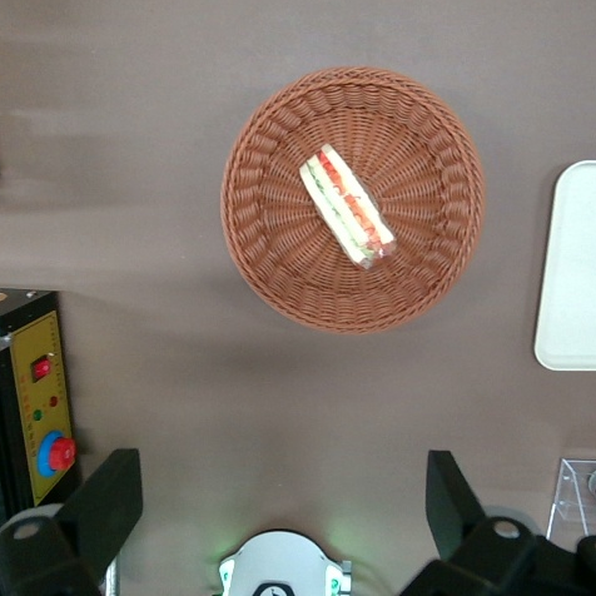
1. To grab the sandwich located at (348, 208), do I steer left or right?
right
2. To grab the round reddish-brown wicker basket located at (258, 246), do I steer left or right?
left
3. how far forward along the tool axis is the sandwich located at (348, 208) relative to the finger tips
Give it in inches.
13.9
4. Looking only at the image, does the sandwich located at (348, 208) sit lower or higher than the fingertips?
Higher.
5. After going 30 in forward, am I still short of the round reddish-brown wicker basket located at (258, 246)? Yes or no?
No.
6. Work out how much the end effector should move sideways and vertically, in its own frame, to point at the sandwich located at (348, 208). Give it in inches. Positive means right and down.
[1.6, -3.6]
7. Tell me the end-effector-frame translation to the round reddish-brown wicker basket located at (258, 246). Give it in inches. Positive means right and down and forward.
[-2.5, -1.9, 17.2]
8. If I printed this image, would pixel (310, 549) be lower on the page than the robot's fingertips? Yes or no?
Yes.
